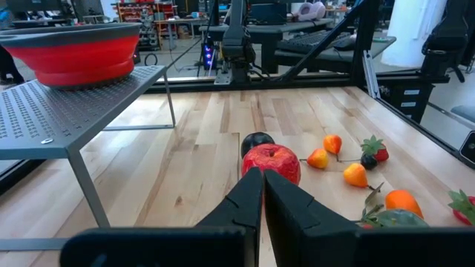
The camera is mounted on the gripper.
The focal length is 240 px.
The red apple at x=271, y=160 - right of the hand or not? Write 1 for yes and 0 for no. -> 1
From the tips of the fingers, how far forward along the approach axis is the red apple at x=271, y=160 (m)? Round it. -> roughly 0.18 m
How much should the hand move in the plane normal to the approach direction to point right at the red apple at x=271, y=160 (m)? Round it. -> right by 0.03 m, then down by 0.08 m
